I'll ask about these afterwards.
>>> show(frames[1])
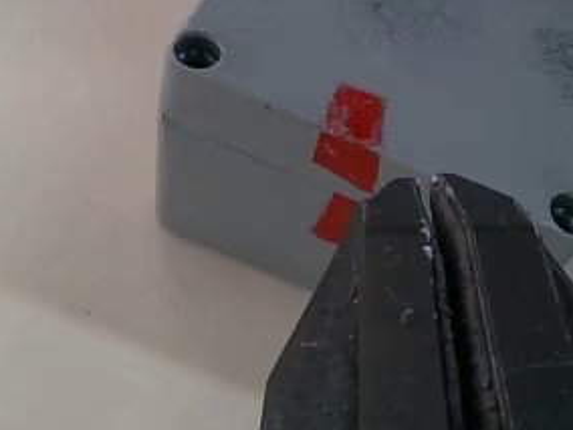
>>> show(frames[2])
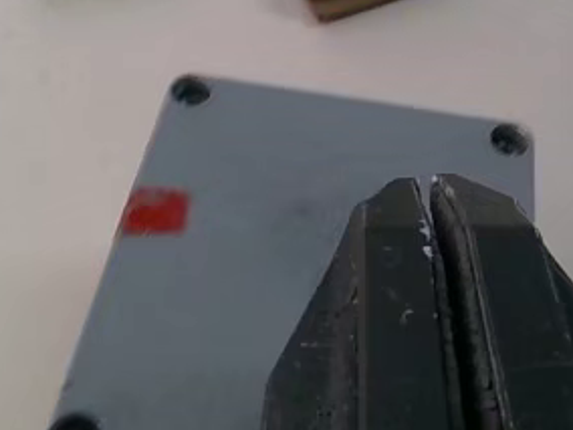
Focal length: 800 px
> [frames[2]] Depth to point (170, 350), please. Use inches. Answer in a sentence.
Its depth is about 4.3 in.
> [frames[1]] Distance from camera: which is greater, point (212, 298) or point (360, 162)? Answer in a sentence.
The farther one is point (212, 298).
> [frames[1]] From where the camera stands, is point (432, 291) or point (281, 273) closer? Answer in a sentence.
I'd say point (432, 291).
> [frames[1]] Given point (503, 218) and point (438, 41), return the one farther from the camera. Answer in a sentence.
It's point (438, 41).
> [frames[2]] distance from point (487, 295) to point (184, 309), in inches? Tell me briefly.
2.2 in
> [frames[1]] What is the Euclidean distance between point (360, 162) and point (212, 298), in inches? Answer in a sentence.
My estimate is 1.7 in.
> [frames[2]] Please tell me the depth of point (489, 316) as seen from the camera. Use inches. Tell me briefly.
2.6 in.
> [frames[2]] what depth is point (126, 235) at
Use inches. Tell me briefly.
About 4.8 in.
